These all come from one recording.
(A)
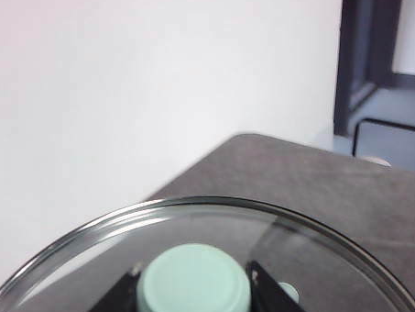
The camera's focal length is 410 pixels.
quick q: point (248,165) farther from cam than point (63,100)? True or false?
True
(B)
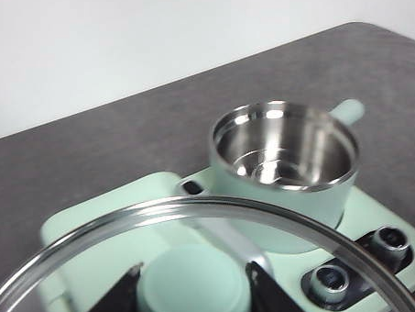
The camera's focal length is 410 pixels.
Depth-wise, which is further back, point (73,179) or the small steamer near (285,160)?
Point (73,179)
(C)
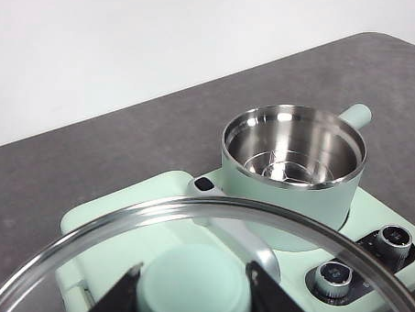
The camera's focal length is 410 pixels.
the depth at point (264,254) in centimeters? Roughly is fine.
34 centimeters
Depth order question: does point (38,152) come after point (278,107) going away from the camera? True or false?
True
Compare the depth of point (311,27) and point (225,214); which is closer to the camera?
Point (225,214)
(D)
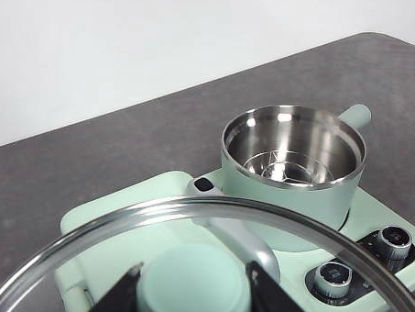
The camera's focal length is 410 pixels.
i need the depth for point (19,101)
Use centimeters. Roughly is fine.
69 centimeters
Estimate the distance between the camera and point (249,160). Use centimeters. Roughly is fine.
52 centimeters
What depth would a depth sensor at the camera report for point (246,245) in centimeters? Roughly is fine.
36 centimeters
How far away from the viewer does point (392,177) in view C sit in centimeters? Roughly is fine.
64 centimeters
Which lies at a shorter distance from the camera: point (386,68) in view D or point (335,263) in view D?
Point (335,263) in view D
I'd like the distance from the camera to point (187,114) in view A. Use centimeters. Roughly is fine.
86 centimeters
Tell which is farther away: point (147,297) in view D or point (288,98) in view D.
Point (288,98) in view D
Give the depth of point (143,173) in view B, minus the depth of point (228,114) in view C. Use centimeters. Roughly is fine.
-17 centimeters
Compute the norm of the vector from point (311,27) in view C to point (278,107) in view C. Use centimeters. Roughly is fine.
54 centimeters
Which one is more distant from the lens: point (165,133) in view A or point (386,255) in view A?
Point (165,133) in view A
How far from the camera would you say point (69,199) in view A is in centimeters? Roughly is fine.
66 centimeters
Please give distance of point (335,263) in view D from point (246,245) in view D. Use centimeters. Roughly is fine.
10 centimeters
